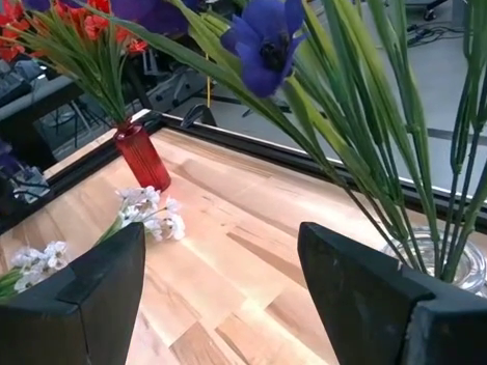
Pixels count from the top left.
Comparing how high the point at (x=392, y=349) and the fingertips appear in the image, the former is lower.
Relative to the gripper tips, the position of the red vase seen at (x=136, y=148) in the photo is higher.
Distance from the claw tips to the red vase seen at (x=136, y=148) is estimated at 17 inches.
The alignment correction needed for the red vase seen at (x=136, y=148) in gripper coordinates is 4 inches to the left and 3 inches down.
